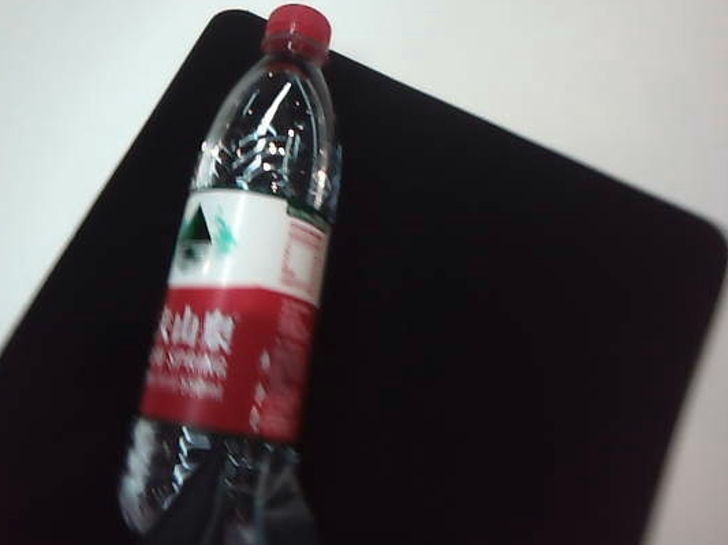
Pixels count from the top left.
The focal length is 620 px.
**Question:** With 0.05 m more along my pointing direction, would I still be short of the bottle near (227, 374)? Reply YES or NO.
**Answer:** YES

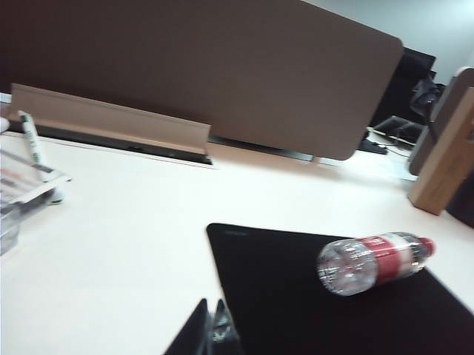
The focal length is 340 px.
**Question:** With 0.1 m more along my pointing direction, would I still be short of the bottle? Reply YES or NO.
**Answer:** YES

